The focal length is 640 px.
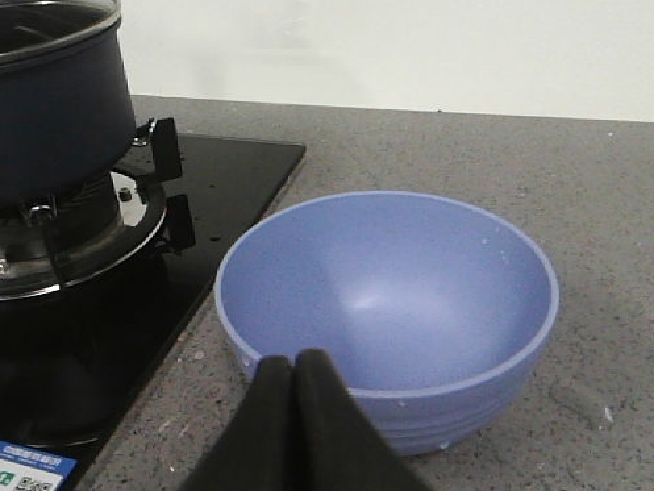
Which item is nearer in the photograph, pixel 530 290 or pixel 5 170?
pixel 530 290

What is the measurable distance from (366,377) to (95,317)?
16.9 cm

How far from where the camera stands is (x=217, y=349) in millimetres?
361

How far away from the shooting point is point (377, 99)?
64.8 centimetres

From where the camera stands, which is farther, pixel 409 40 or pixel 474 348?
pixel 409 40

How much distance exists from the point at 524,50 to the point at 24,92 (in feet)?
1.410

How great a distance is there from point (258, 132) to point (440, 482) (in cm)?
40.2

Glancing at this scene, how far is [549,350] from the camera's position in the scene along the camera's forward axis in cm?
35.2

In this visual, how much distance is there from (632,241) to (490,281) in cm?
15.7

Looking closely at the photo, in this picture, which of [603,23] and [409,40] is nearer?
[603,23]

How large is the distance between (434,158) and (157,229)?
0.784 ft

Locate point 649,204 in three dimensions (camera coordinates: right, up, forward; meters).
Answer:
(0.229, 0.029, 0.474)

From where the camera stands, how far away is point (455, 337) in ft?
1.112

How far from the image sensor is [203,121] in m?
0.636

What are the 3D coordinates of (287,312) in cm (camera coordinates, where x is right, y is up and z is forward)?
(-2.0, -3.4, 33.0)

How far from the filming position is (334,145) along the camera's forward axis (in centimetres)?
57.7

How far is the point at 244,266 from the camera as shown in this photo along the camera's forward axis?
31.6 centimetres

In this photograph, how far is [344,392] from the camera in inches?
3.85

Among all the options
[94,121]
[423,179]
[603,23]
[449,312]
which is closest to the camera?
[449,312]

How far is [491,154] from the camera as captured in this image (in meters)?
0.549

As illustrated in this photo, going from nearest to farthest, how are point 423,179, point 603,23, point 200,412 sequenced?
point 200,412 → point 423,179 → point 603,23

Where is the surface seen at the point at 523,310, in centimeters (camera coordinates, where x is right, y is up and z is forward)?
(8.9, -2.9, 30.0)

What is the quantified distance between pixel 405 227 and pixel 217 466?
28.4 centimetres
